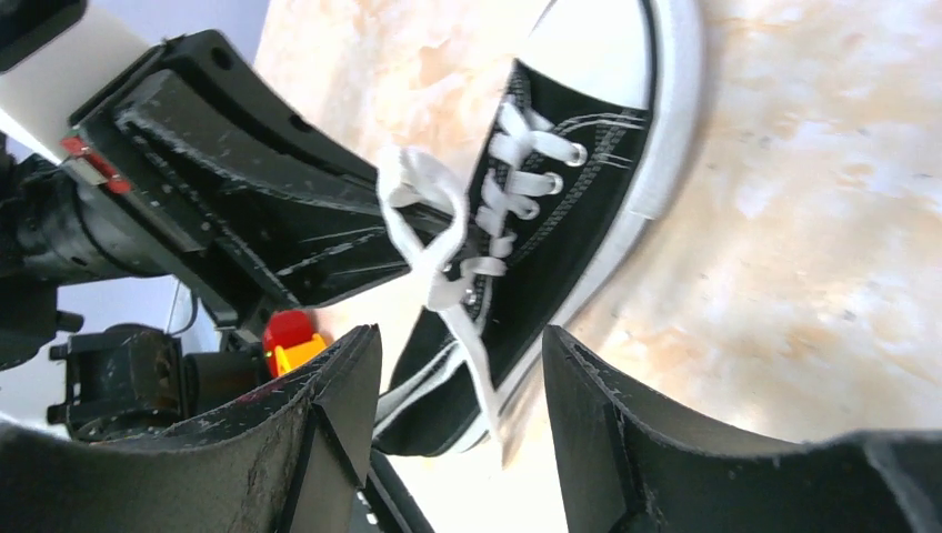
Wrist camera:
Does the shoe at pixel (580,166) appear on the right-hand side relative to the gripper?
Yep.

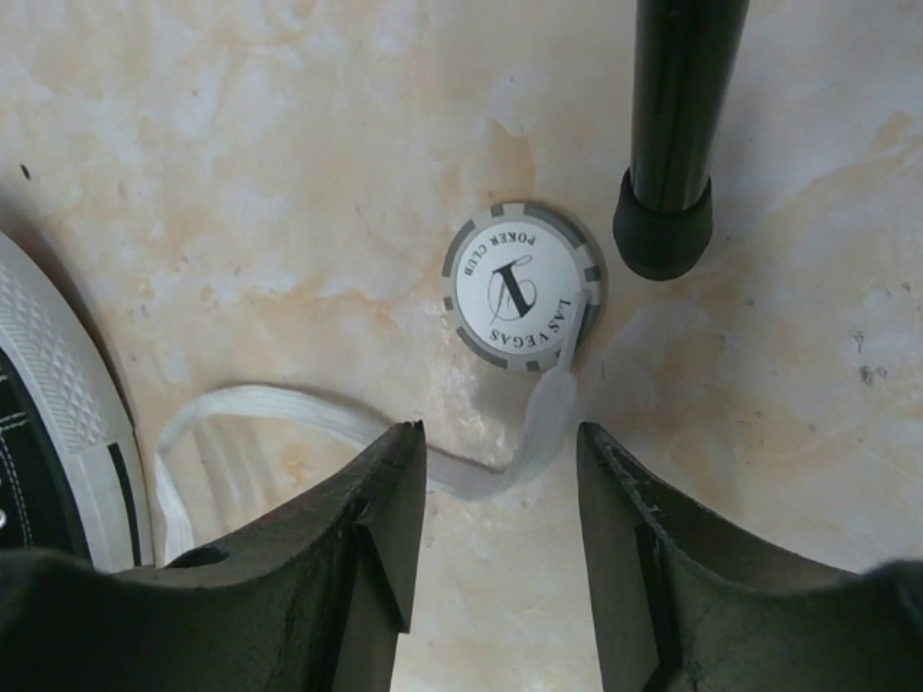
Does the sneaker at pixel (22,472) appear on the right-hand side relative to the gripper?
Nope.

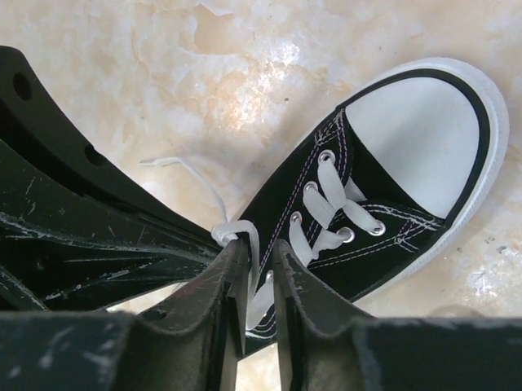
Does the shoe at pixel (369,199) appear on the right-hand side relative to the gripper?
Yep.

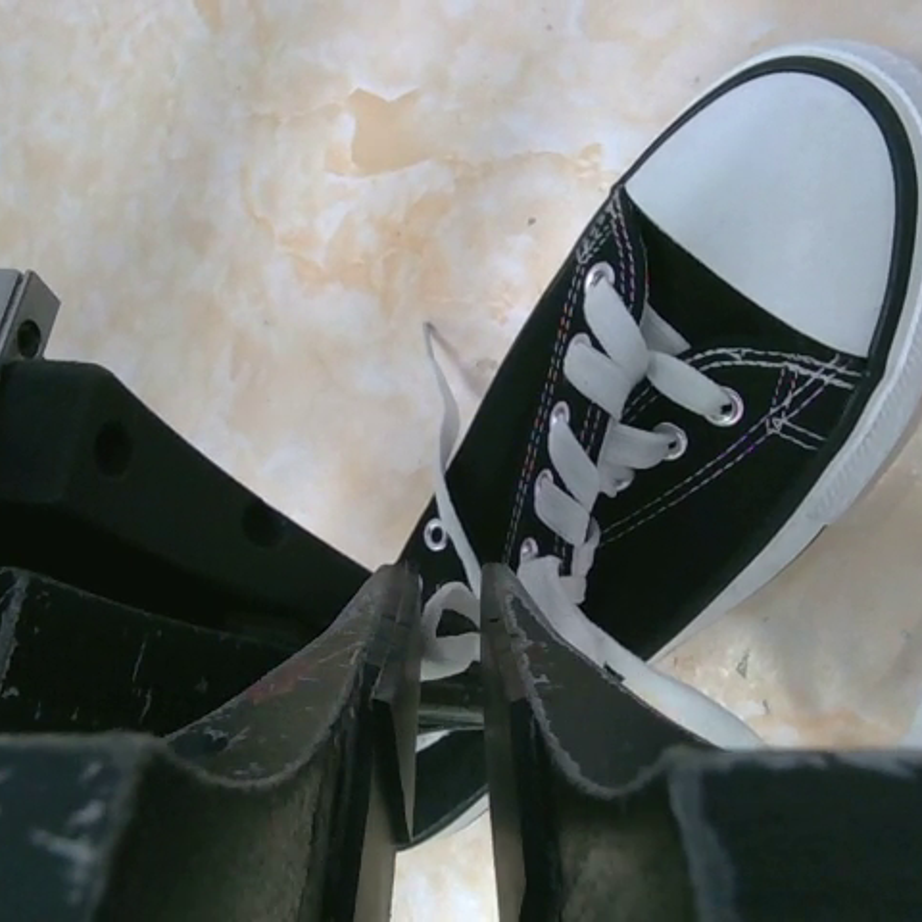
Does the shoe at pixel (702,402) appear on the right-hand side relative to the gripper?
Yep.

